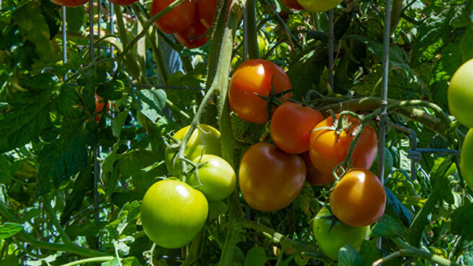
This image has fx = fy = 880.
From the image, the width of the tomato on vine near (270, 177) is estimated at 6 centimeters.
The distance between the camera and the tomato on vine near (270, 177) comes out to 82 centimeters.
